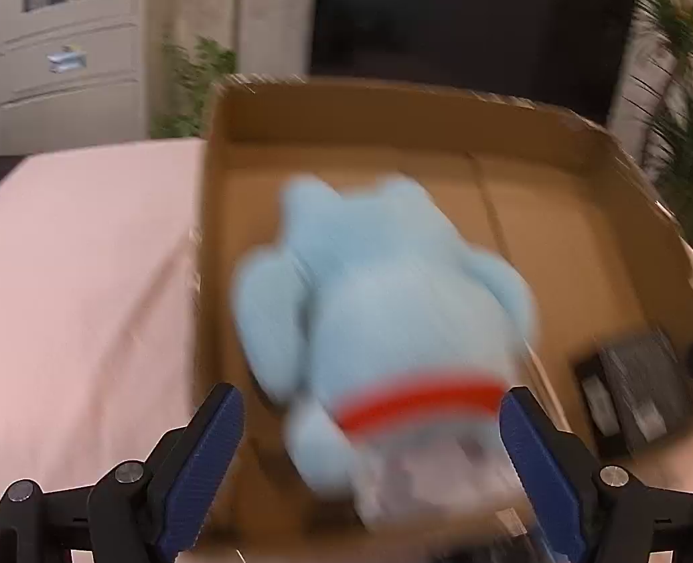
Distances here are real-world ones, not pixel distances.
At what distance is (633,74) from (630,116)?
0.683ft

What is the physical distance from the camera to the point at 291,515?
0.227 m

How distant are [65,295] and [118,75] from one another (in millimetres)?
696

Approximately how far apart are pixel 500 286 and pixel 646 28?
1581 mm

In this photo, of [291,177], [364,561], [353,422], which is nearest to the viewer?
[353,422]

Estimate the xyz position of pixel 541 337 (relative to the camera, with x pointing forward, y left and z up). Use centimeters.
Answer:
(32.9, -16.8, -4.9)

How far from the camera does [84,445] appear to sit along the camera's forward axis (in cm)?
25.8

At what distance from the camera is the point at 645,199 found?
364 millimetres

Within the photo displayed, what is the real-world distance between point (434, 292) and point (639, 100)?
176.3 centimetres

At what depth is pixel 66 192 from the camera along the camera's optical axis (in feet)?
1.852

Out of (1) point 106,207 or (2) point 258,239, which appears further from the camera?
(1) point 106,207

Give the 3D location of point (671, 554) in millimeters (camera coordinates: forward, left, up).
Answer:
(204, -263, -227)

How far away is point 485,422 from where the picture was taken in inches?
7.90

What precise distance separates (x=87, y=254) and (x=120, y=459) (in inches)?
11.55

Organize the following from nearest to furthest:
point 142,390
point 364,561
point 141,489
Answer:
point 141,489 → point 364,561 → point 142,390

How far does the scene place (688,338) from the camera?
0.301m

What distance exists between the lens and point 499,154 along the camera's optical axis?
0.417m

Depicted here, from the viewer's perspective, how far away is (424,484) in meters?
0.223

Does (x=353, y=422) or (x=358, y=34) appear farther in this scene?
(x=358, y=34)

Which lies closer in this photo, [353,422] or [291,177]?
[353,422]

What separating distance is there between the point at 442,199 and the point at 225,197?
200 millimetres

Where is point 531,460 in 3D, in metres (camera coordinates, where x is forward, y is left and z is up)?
(0.085, -0.044, -0.043)

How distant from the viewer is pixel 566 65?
1106mm
